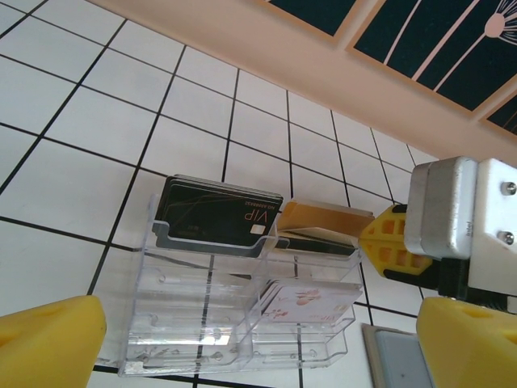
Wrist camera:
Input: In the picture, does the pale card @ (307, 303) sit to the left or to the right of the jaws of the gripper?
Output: Right
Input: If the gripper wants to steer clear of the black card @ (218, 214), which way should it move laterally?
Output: Right
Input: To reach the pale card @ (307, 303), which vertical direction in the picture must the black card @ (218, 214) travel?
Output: Down
